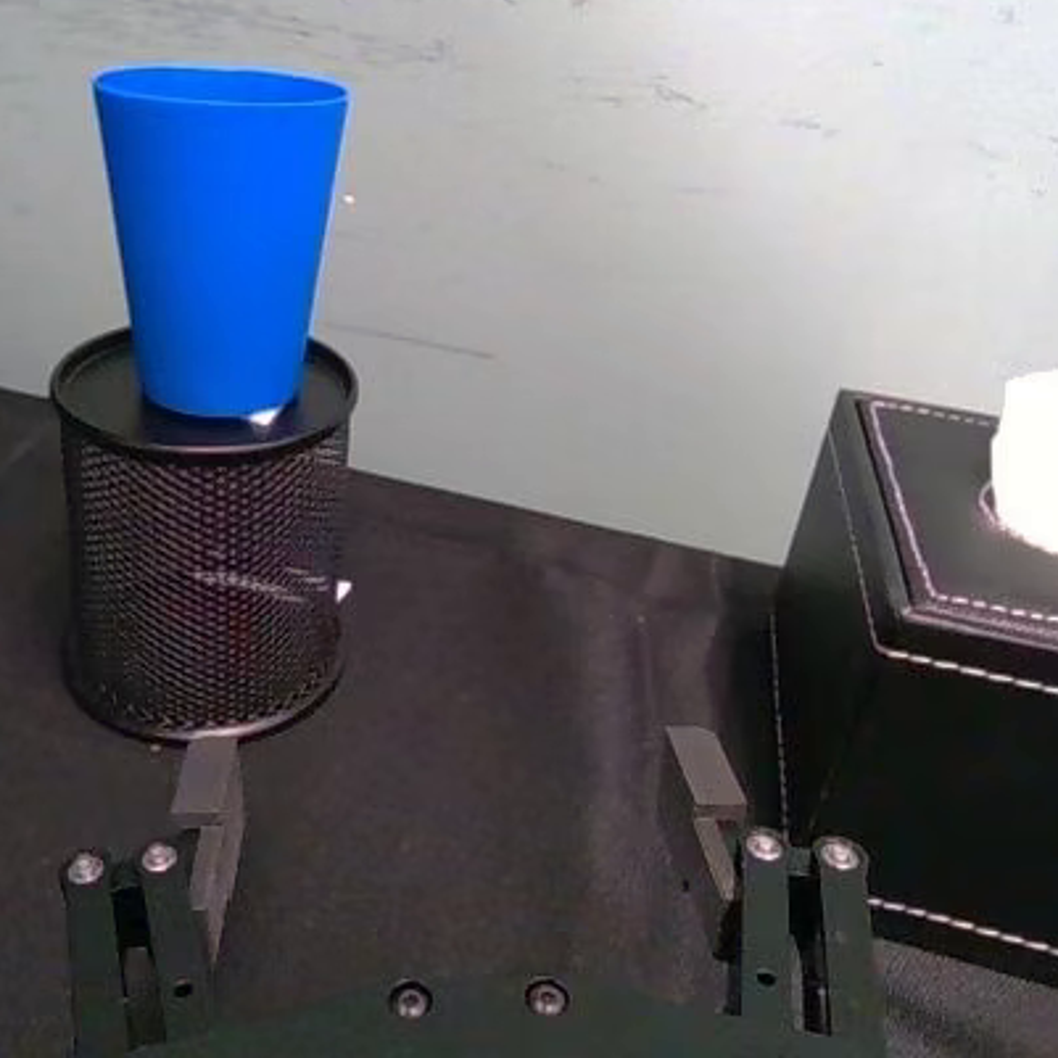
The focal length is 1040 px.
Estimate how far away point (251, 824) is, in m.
0.273
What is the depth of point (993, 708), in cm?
22.0
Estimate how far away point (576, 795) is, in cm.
29.0
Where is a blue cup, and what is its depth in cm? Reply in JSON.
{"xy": [222, 154], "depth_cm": 23.3}
